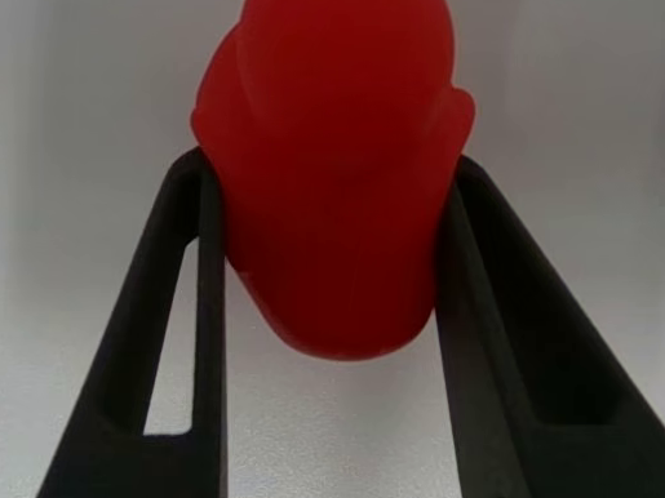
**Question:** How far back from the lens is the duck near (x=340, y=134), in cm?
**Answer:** I'd say 9.5 centimetres.

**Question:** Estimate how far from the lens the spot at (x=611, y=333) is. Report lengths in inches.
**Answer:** That's 5.8 inches.

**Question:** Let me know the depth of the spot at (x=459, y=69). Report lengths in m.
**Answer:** I'd estimate 0.140 metres.

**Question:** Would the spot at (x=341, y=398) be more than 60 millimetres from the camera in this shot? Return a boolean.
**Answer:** True

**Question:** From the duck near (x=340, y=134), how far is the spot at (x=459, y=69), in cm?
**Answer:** About 5.2 centimetres, straight-line.

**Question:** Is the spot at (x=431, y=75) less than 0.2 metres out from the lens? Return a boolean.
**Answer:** True

